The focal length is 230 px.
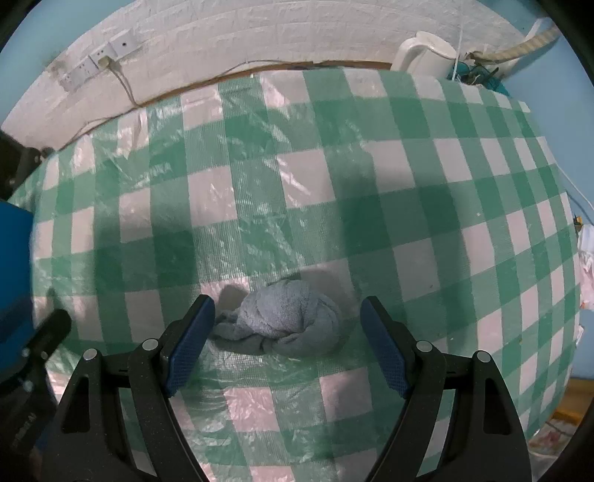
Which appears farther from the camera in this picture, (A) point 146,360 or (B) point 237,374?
(B) point 237,374

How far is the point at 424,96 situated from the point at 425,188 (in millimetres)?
80

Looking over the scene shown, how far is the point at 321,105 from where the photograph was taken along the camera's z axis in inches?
5.17

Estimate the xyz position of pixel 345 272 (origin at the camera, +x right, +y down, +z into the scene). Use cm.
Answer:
(3.3, 1.8, 12.7)

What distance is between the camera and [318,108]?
13.2cm

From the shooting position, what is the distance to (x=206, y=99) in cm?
13.1

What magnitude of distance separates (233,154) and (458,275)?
16.8cm

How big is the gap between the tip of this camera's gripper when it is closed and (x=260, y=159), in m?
0.088

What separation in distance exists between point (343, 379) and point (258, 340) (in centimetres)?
6.0

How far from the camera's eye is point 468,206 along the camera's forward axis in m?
0.128

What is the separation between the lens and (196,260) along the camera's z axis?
0.129 meters

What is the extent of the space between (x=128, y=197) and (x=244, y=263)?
98 millimetres

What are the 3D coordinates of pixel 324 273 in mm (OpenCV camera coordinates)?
(21, 19, 127)

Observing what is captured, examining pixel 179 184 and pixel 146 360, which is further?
pixel 179 184

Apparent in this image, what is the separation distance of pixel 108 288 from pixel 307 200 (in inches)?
5.92

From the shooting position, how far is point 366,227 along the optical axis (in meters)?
0.130

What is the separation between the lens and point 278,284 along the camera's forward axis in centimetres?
10.4

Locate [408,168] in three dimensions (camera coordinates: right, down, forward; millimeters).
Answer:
(81, -48, 133)

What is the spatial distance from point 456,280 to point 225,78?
777 millimetres

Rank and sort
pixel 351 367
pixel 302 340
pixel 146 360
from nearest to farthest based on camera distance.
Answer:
pixel 146 360
pixel 302 340
pixel 351 367

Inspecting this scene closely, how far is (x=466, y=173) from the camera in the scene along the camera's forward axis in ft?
0.427

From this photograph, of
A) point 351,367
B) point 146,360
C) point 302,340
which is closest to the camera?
point 146,360

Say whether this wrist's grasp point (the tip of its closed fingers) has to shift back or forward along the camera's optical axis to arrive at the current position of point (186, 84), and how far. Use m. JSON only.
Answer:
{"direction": "forward", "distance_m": 0.437}

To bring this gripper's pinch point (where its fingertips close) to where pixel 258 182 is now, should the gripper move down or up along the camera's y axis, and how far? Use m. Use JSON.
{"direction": "up", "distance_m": 0.071}

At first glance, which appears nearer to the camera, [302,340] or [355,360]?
[302,340]

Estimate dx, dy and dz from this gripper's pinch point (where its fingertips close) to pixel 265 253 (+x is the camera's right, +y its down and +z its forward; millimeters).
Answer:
(-13, -29, 0)

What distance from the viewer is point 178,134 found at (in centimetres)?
13.3
